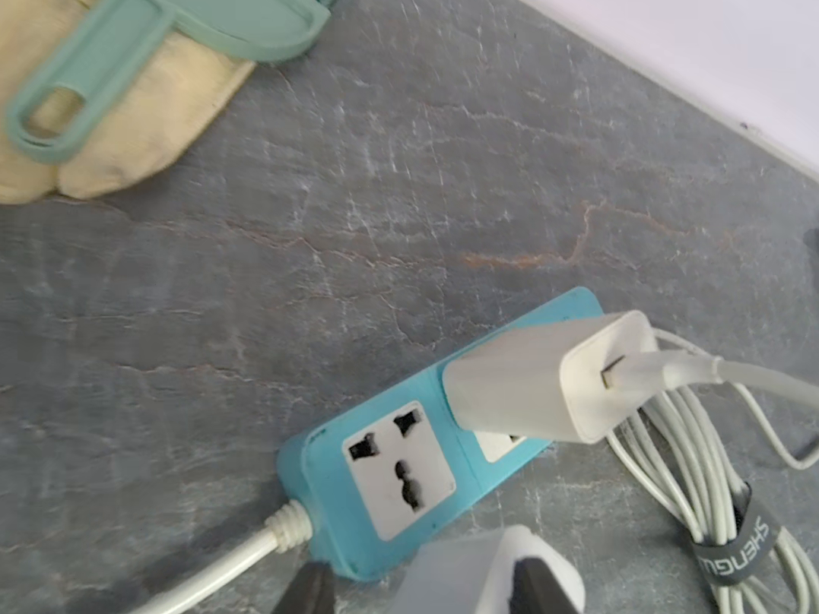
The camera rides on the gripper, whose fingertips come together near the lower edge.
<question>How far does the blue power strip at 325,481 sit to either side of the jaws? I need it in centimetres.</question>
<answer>left by 3</answer>
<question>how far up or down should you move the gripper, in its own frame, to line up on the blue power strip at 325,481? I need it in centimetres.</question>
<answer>down by 4</answer>
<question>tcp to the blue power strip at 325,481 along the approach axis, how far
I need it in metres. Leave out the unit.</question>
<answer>0.06</answer>
